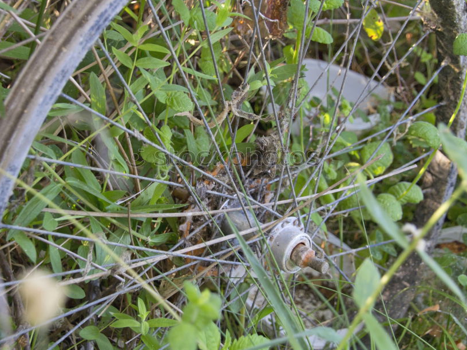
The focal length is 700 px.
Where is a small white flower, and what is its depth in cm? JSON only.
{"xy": [40, 297], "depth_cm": 40.2}
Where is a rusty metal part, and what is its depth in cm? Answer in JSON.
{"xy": [309, 258], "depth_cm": 51.5}
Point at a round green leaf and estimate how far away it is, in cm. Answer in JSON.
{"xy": [410, 194], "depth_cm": 66.8}
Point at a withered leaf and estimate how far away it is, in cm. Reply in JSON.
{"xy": [266, 10], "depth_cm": 58.3}
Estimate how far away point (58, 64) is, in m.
0.38
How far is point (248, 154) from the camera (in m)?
0.58
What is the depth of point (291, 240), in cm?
52.1
